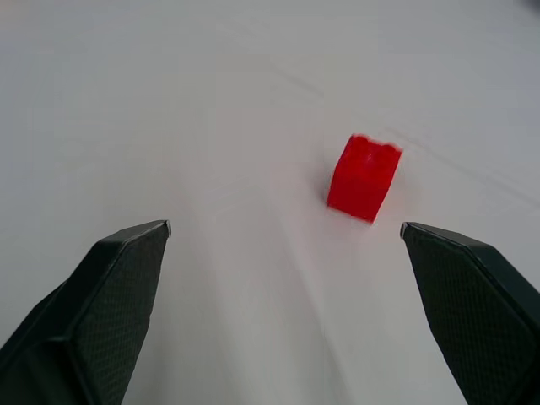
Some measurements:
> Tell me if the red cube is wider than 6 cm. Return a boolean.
False
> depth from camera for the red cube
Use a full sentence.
The distance from the camera to the red cube is 18.7 cm.
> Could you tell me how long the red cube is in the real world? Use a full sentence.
The longest visible dimension of the red cube is 4.6 cm.
